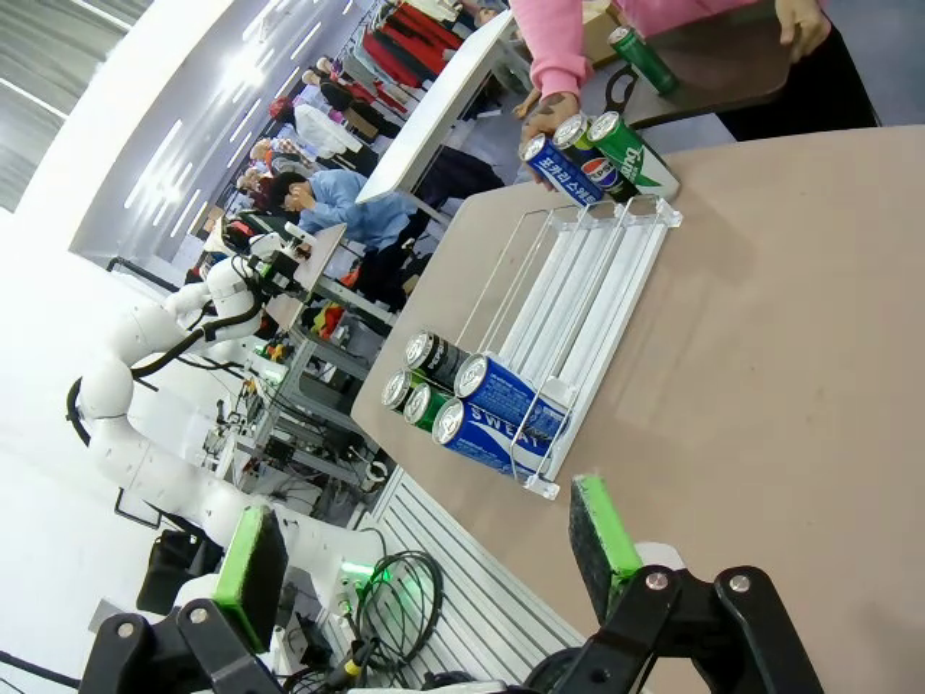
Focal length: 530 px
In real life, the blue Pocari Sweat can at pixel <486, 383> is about 0.13m long.
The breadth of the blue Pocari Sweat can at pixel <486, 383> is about 0.05m.
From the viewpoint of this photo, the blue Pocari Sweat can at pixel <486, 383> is 0.53m away.
